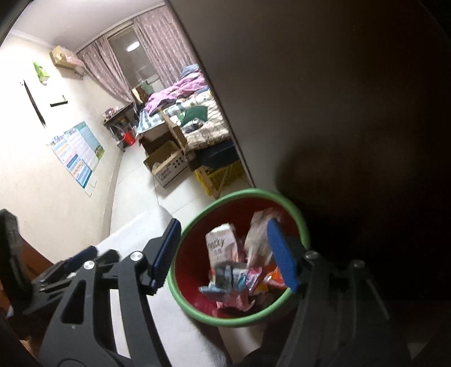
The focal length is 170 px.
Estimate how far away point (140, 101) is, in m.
2.930
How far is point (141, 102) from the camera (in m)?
2.953
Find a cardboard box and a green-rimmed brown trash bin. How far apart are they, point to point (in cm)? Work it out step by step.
Cardboard box: pixel (172, 161), depth: about 132.8 cm
Green-rimmed brown trash bin: pixel (188, 273), depth: about 29.5 cm
Difference across the image: about 45.7 cm
Depth difference = 132.8 - 29.5 = 103.3 cm
Straight-line distance = sqrt(difference across the image^2 + depth difference^2) = sqrt(45.7^2 + 103.3^2) = 113.0 cm
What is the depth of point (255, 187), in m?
0.402
